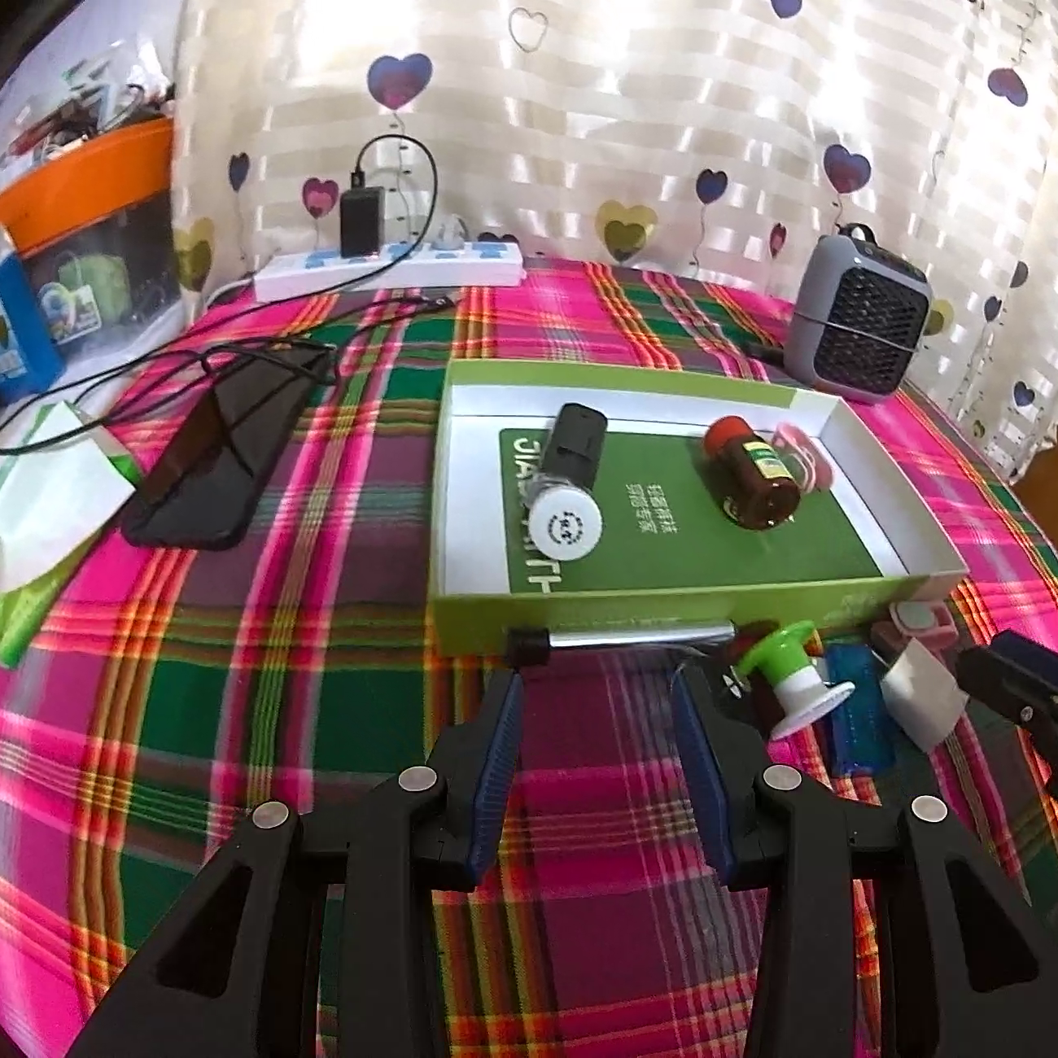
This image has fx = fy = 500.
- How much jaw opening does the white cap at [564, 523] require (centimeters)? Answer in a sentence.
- The real-world width of the white cap at [564, 523] is close to 2.7 cm.
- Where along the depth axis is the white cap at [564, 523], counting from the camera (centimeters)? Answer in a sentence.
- The camera sees the white cap at [564, 523] at a depth of 18.3 cm.
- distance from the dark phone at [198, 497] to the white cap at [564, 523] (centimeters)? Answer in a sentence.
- The direct distance between the dark phone at [198, 497] and the white cap at [564, 523] works out to 17.2 cm.
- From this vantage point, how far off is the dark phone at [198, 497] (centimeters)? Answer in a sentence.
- Relative to the camera, the dark phone at [198, 497] sits at a depth of 17.7 cm.
